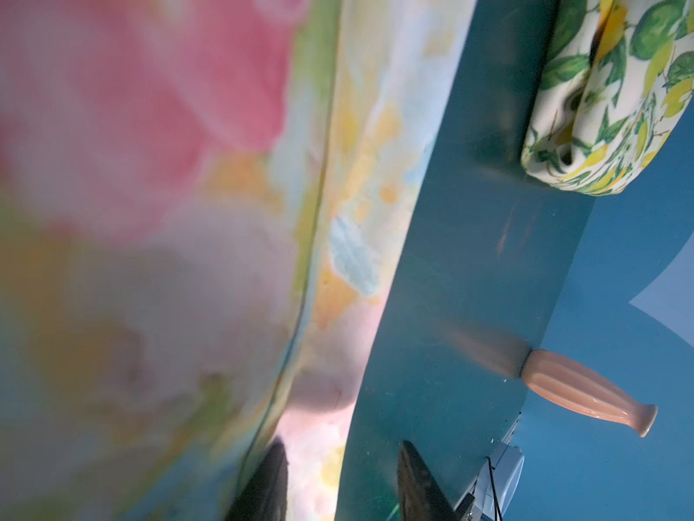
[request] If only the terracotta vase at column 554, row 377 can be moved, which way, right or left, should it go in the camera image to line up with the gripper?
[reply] left
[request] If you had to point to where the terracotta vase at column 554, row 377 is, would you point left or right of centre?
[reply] right
